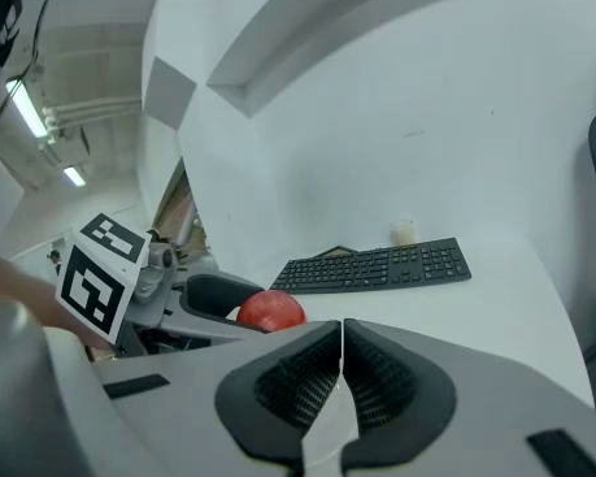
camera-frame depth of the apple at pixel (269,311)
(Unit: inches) The depth is 7.7 inches.
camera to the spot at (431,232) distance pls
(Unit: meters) Approximately 0.412 meters.
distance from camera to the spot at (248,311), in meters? Somewhere near 0.203 meters.
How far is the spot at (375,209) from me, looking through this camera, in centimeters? I'd estimate 50.8 centimeters.
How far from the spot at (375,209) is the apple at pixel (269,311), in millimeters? They're about 423 millimeters apart.
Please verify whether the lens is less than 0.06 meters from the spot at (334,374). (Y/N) N
